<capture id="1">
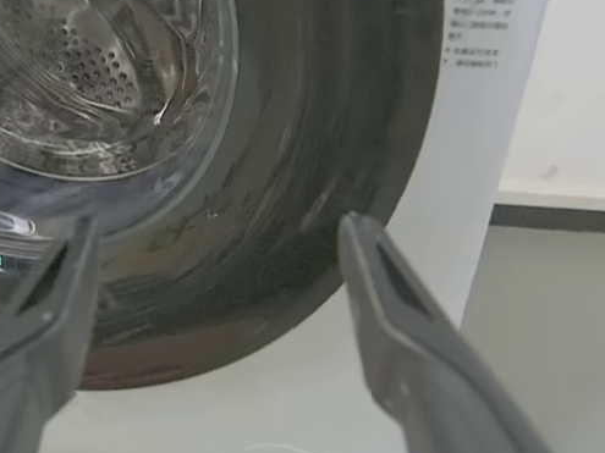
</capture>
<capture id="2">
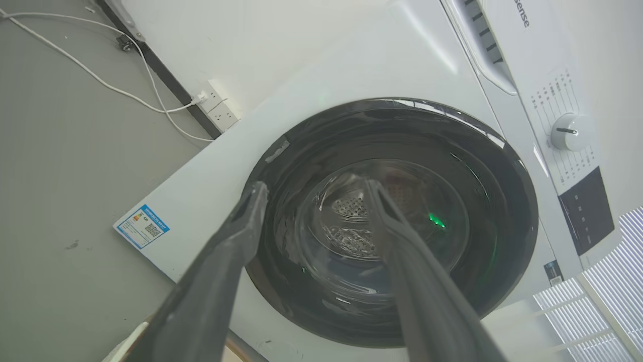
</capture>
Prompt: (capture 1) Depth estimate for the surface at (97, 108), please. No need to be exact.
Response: 16 inches.

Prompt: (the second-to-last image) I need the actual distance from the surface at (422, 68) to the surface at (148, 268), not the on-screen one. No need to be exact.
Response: 8 inches.

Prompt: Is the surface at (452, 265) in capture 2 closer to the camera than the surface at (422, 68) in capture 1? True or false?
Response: False.

